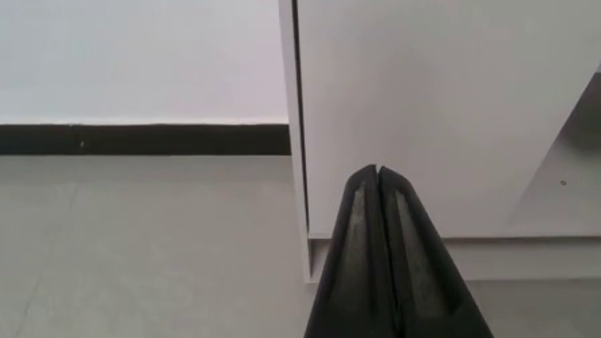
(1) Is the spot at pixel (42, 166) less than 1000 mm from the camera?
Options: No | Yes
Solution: Yes
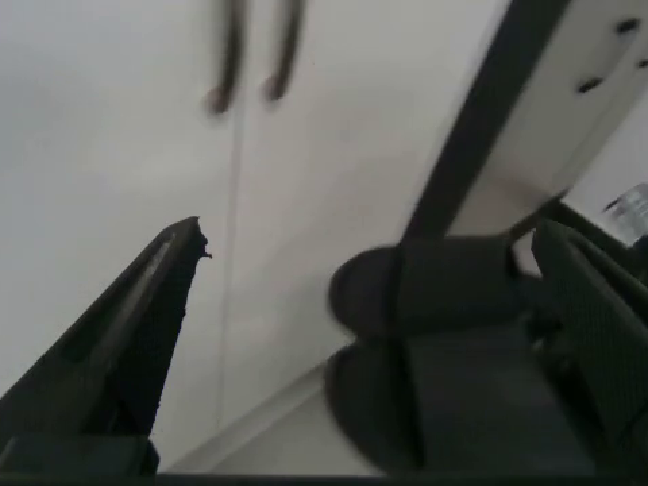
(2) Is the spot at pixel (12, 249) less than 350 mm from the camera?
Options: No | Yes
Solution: Yes
